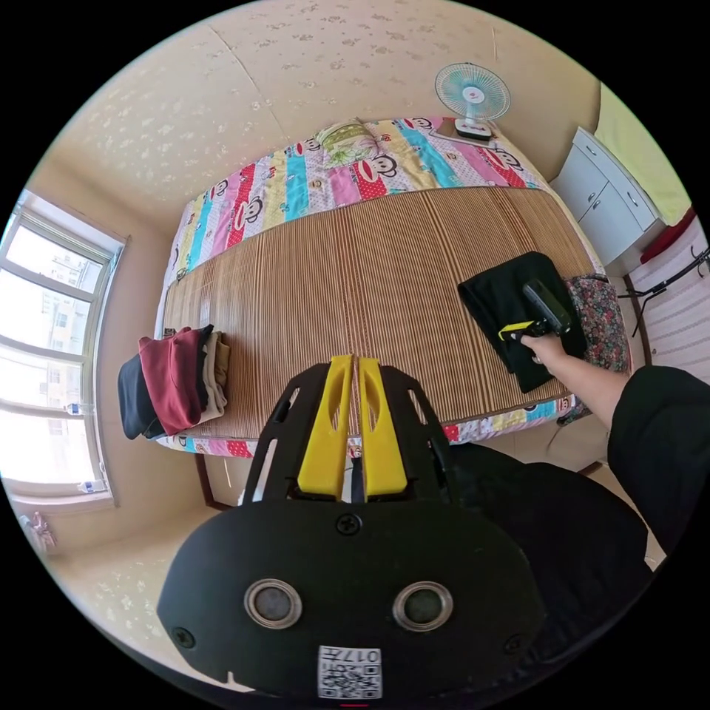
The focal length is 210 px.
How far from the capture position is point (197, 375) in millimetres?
624

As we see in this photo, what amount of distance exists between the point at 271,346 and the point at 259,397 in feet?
0.66

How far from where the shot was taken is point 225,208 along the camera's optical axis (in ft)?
3.15

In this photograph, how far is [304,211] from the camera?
2.676 ft

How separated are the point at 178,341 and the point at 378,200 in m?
0.98

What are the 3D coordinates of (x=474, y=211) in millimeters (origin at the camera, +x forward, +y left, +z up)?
(637, -471, 614)

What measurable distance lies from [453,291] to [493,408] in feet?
1.31

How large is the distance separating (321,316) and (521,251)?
0.81m

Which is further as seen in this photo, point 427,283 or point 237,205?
point 237,205

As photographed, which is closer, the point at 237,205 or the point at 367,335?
the point at 367,335

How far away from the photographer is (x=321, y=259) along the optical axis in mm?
753

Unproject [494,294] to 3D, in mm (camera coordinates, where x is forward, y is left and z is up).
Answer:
(573, -441, 219)

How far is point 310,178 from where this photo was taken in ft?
2.79

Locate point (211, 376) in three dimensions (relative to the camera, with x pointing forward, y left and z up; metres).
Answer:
(0.683, 0.574, -0.056)

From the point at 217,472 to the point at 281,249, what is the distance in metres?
2.01

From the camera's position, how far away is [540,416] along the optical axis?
512 millimetres

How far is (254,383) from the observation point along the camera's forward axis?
0.74 metres

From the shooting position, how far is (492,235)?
0.61 metres

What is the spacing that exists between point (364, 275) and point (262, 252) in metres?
0.52

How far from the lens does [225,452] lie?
725mm

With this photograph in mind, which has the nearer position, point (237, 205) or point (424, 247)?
point (424, 247)
